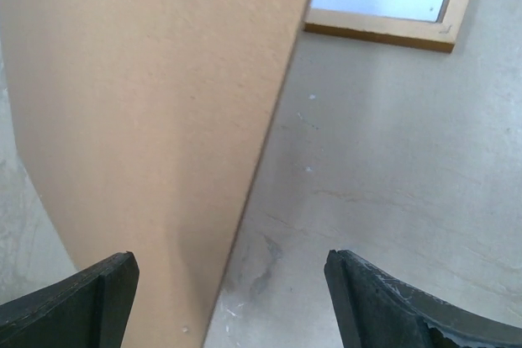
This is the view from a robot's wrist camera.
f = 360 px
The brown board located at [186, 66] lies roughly eight centimetres from the fingertips.
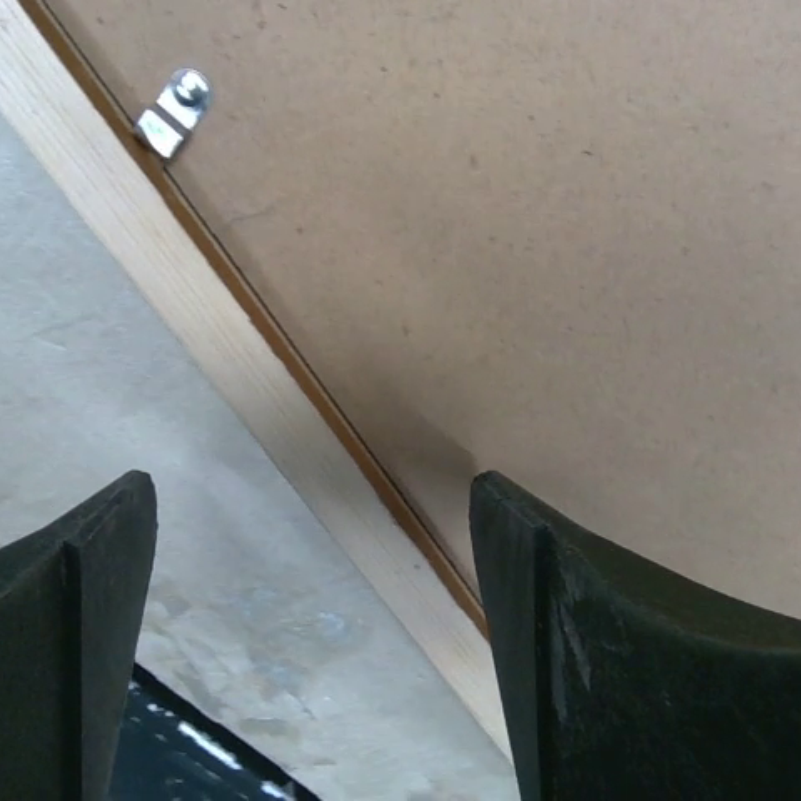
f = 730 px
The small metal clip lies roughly seven centimetres from the fingertips.
